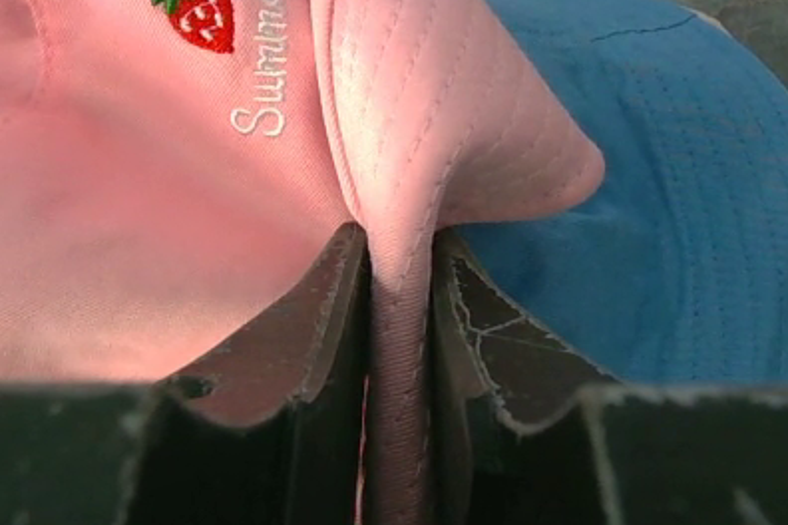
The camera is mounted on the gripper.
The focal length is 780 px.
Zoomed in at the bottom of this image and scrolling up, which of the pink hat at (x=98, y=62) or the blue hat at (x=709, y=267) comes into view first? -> the blue hat
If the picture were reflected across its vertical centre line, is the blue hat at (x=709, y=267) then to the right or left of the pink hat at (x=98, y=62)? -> left
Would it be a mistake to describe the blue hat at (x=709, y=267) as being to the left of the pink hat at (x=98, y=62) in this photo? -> yes
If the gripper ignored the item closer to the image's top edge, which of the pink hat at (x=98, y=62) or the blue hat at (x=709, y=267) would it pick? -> the blue hat
